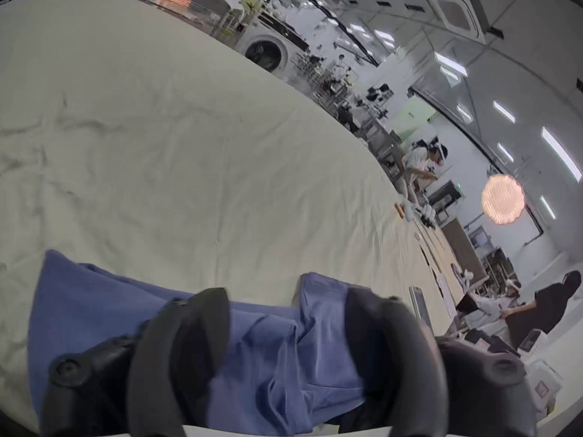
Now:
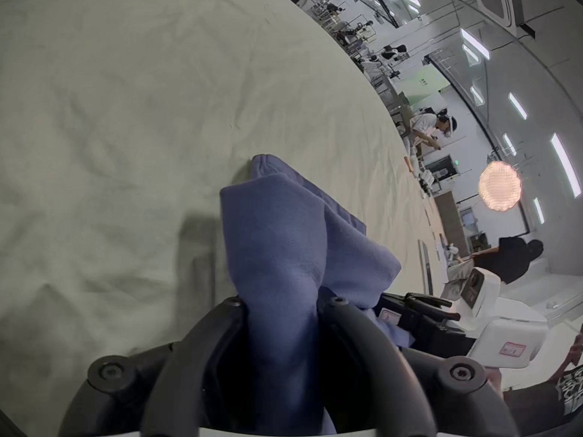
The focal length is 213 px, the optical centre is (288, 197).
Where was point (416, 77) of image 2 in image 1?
[403, 112]
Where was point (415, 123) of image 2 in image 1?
[407, 161]
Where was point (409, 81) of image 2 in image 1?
[397, 117]
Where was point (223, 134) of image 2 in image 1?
[209, 250]
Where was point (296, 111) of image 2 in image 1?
[269, 209]
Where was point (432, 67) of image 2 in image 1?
[416, 98]
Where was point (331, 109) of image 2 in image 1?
[305, 192]
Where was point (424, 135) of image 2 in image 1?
[418, 170]
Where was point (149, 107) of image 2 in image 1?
[157, 241]
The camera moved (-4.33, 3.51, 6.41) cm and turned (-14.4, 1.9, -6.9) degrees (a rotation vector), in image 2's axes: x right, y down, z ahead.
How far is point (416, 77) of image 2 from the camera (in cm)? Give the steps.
Match in image 1: (403, 112)
Lens distortion: too large to triangulate
Depth by eye ≈ 453.3 cm
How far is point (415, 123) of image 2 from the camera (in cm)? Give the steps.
Match in image 1: (407, 161)
Lens distortion: too large to triangulate
Depth by eye ≈ 202.4 cm
